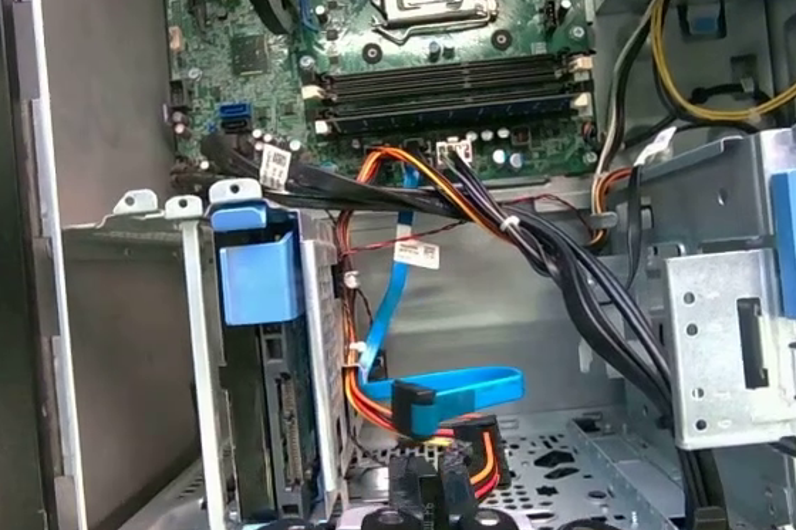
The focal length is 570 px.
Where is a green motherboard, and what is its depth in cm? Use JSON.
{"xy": [364, 74], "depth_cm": 31.8}
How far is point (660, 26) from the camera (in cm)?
29.9
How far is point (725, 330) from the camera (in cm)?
17.5
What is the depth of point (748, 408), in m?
0.175
